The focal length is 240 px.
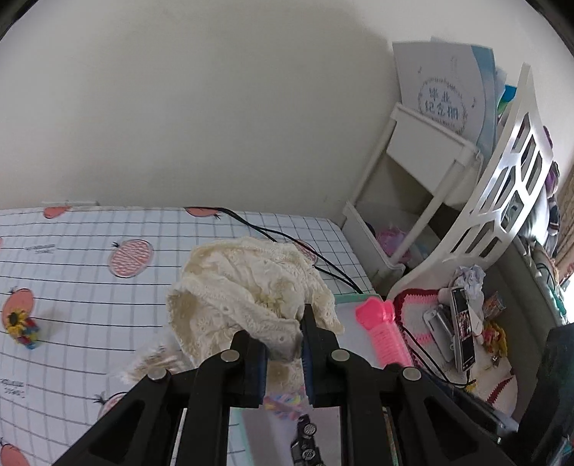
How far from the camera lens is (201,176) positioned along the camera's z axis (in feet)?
1.423

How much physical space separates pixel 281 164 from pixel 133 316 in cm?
38.1

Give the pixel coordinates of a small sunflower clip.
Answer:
(22,329)

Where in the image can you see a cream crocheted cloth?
(251, 290)

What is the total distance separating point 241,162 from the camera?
44.1cm

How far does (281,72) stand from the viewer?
0.340 meters

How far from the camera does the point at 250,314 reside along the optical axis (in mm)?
81

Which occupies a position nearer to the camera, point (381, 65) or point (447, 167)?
point (447, 167)

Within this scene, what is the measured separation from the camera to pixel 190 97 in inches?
12.80

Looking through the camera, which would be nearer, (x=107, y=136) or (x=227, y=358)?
(x=227, y=358)

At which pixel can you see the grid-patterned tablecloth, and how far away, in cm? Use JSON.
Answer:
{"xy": [91, 313], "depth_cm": 19.0}

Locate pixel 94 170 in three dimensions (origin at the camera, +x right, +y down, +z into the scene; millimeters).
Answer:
(-369, -131, 333)

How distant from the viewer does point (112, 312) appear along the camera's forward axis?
0.205 m

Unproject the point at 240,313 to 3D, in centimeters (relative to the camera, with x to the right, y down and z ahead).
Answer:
(-1.7, 2.9, 8.0)

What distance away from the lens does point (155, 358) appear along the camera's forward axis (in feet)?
0.554

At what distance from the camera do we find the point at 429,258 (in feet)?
0.968

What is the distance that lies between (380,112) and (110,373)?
61.8cm

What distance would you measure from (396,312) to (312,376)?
33.5cm

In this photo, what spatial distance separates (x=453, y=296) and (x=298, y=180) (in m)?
0.392

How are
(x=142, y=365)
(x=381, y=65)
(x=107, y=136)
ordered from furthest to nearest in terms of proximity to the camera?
(x=381, y=65) > (x=107, y=136) > (x=142, y=365)
